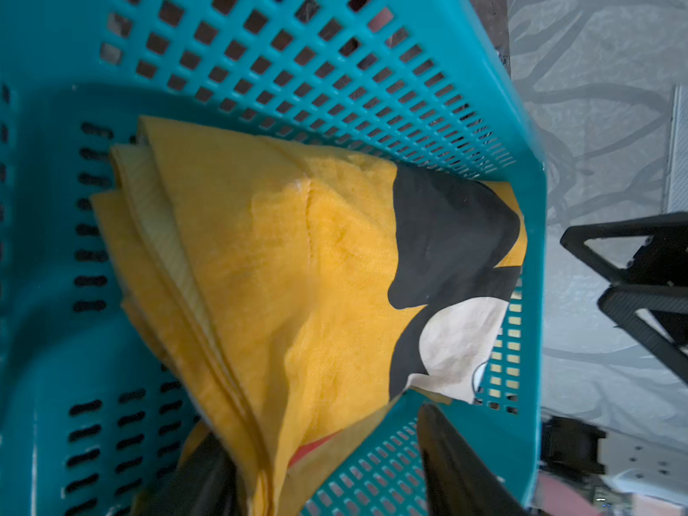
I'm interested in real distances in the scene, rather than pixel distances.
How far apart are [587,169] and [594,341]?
1.290ft

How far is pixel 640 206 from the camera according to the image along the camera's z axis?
0.589 m

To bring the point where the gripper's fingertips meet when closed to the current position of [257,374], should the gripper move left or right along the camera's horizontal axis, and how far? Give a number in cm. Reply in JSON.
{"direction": "left", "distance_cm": 1.9}

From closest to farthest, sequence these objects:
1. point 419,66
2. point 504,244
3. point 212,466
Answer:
1. point 212,466
2. point 419,66
3. point 504,244

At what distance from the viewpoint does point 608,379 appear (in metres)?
0.739

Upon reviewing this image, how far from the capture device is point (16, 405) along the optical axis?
90 millimetres

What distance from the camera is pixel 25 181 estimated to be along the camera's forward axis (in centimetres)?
9.0

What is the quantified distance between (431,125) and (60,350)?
0.626 ft

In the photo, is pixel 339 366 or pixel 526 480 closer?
pixel 339 366

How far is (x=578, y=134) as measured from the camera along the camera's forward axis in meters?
0.606

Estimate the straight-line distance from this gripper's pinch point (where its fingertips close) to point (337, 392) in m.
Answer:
0.041

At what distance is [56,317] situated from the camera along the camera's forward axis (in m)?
0.097

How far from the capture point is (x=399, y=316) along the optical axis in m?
0.169

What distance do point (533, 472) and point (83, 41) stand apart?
359mm

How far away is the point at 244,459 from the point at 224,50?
0.116 metres

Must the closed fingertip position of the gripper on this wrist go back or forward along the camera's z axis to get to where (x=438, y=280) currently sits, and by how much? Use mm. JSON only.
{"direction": "forward", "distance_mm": 94}

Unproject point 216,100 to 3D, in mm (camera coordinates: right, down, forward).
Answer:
(-53, -60, 115)

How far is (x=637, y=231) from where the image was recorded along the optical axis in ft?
0.776

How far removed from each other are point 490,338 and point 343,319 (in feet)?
0.495

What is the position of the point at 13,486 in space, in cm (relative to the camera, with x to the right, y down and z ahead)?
(-10.8, 7.0, 9.0)

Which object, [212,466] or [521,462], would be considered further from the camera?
[521,462]

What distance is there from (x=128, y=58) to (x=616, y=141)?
78.1cm

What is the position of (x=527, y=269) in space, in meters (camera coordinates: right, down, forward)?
(0.160, 0.009, 0.260)

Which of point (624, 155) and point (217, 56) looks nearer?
point (217, 56)

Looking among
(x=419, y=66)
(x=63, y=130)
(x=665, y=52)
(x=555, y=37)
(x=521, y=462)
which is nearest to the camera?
(x=63, y=130)

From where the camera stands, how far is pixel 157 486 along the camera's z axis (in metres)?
0.120

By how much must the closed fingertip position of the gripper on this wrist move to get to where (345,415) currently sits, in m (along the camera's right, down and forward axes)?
(0.004, 0.023, 0.048)
